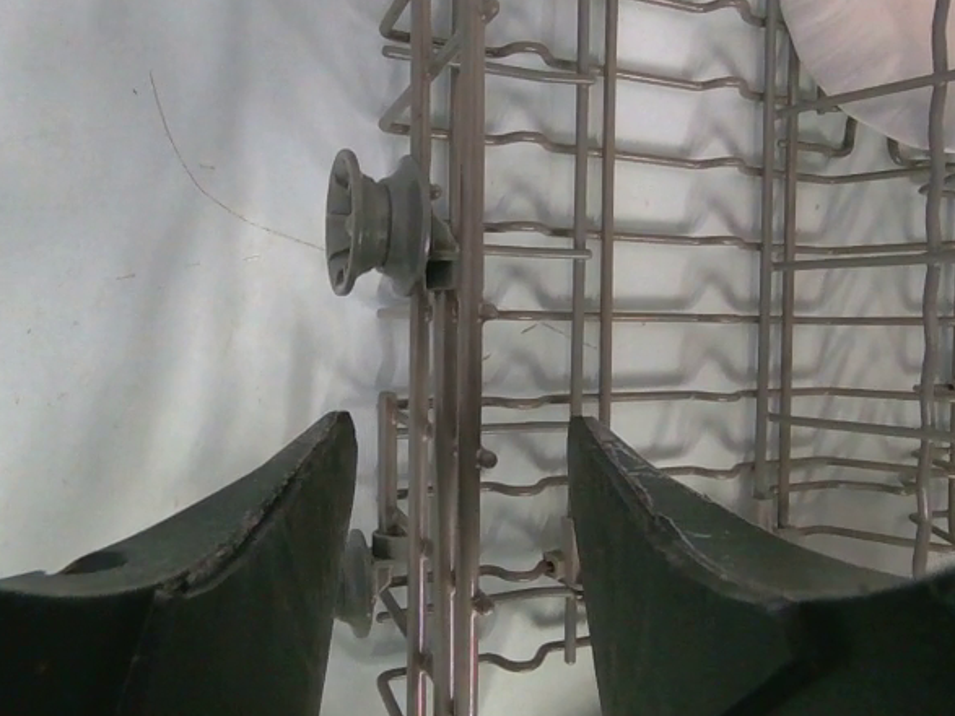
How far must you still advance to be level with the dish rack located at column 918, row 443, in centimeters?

The approach-axis offset between the TCP and the dish rack located at column 918, row 443 is 8.6 centimeters.

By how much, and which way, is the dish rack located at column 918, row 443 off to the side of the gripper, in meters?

In the left-right direction, the dish rack located at column 918, row 443 is displaced from the claw by 0.210 meters to the right.

